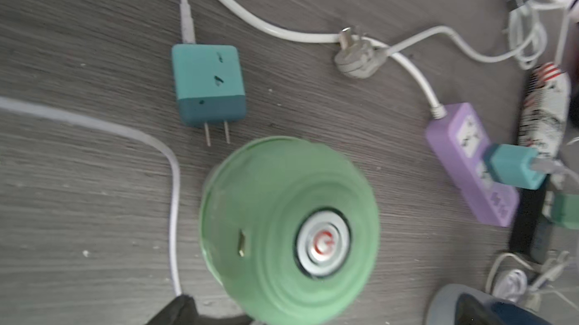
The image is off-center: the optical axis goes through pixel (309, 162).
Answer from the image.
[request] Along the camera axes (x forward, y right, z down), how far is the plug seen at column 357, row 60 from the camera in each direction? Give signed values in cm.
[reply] (23.3, 3.2, -7.5)
